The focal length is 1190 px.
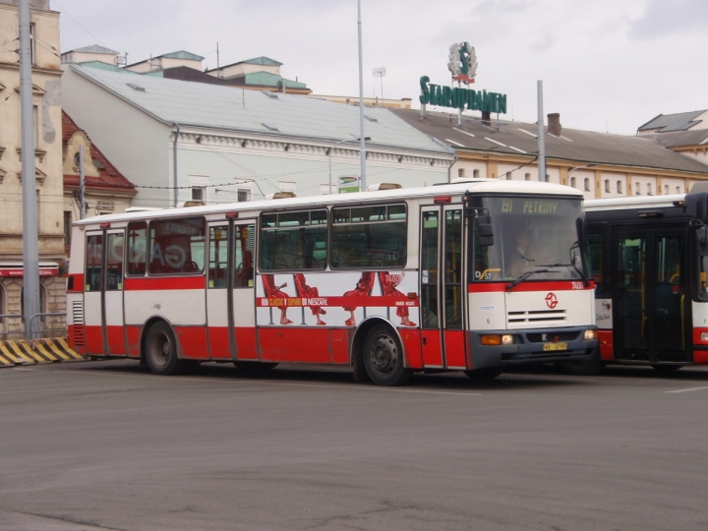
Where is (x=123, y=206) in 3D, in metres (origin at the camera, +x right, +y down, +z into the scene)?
(-10.20, -2.63, 52.59)

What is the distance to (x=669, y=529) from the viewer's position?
7.07m

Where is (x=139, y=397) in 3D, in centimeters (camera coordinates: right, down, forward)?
(-310, 191, 1717)

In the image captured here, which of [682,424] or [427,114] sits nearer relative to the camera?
[682,424]

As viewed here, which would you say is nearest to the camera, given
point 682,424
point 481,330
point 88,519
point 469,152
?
point 88,519

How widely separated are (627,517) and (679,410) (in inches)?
251

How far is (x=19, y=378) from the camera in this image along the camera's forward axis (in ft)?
71.9

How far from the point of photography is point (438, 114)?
7650 cm

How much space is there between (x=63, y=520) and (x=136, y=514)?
464 millimetres

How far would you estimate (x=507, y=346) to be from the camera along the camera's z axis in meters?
16.4

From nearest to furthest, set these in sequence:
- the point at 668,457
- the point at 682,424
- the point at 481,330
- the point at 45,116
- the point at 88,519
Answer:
1. the point at 88,519
2. the point at 668,457
3. the point at 682,424
4. the point at 481,330
5. the point at 45,116

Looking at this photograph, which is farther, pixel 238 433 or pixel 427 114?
pixel 427 114

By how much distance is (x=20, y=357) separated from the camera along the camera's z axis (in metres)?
25.4

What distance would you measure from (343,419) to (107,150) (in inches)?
1717

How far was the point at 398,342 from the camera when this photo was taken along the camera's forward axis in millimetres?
17406

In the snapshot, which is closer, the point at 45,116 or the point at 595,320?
the point at 595,320

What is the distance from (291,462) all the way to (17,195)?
4013 cm

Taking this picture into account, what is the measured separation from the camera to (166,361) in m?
21.8

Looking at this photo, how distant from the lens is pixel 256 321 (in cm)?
1978

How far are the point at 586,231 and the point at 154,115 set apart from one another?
117 ft

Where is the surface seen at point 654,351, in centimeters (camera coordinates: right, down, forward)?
(476, 136, 1884)

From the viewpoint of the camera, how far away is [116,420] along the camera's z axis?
13992 millimetres

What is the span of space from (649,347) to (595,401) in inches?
178
